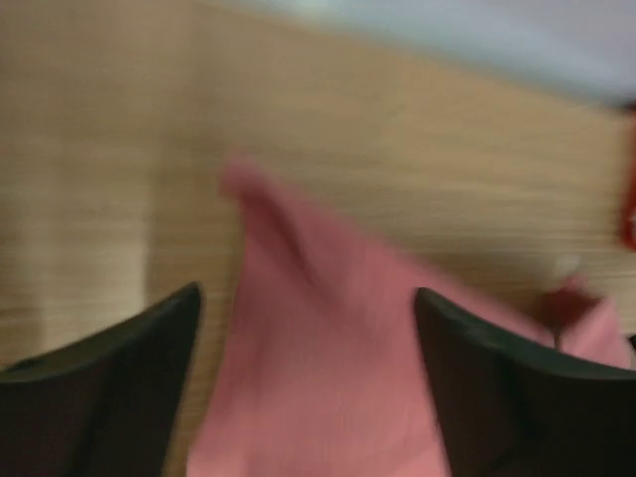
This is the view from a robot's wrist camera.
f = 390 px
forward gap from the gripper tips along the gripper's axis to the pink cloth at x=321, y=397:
34 mm
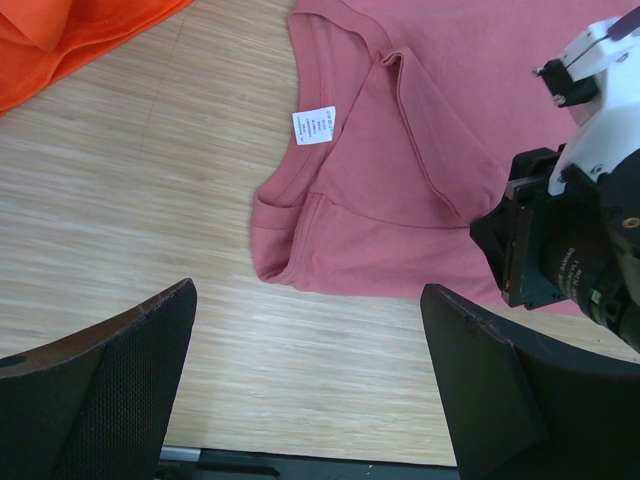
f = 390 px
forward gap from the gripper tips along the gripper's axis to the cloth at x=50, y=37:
170 mm
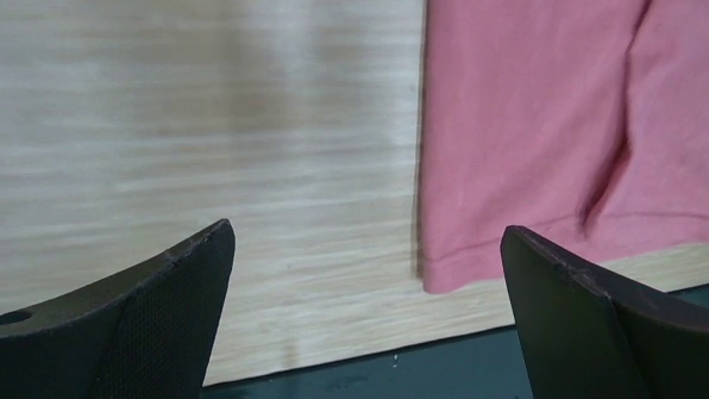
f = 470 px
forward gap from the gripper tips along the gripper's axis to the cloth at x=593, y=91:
124 mm
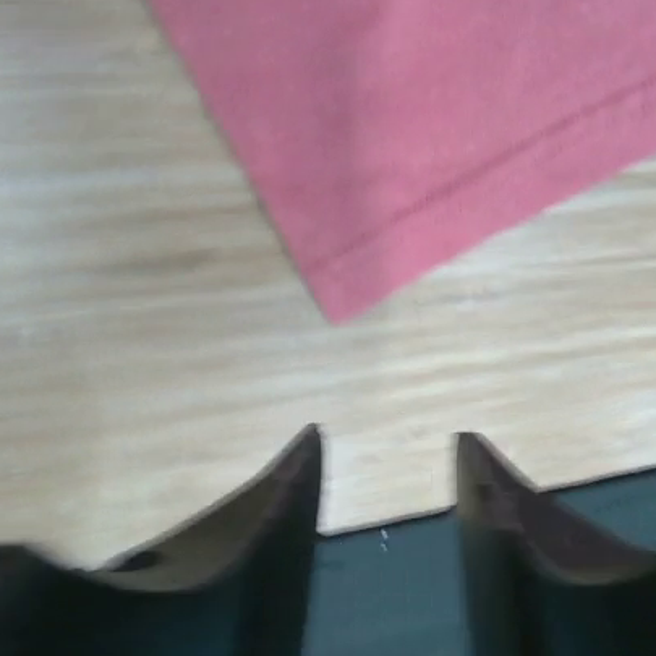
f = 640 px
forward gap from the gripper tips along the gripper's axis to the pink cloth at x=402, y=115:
82 mm
